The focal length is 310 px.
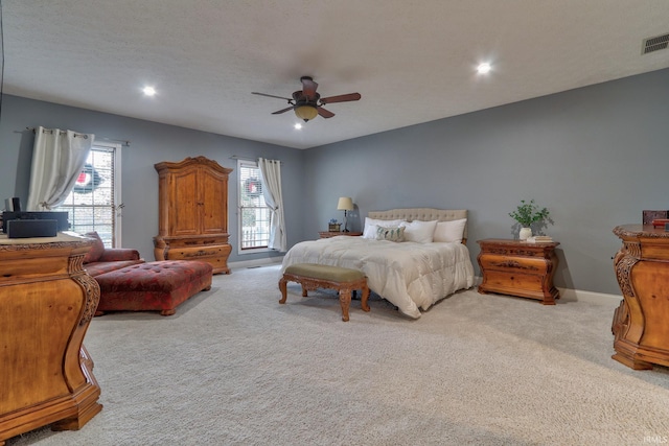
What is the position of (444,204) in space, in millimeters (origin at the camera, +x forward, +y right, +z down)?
(5371, 1887, -322)

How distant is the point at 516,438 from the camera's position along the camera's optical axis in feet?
4.95

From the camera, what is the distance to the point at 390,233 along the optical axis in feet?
16.4

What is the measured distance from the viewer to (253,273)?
19.5 feet

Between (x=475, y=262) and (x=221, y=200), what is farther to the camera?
(x=221, y=200)

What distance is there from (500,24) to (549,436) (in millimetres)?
2945

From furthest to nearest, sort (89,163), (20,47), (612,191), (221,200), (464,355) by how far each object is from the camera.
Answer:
(221,200) > (89,163) > (612,191) > (20,47) > (464,355)

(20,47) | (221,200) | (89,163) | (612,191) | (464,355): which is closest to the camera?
(464,355)

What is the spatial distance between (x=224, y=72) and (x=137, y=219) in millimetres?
3209

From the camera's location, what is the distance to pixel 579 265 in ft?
13.4

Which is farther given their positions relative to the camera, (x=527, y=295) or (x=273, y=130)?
(x=273, y=130)

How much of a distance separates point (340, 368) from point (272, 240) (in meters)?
5.09

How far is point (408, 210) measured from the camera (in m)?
5.72

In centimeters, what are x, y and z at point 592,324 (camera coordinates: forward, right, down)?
(311, 256, 101)

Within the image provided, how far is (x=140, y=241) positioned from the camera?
537cm

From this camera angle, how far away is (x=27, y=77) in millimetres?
3680

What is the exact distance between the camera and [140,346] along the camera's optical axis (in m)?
2.64

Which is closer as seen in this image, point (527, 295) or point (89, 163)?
point (527, 295)

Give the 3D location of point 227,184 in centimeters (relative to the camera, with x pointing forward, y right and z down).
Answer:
(603, -206, -74)

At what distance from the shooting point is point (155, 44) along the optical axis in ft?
9.66

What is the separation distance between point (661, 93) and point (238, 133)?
620 centimetres

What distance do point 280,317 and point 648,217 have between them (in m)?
3.89

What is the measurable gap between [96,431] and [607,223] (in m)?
5.21
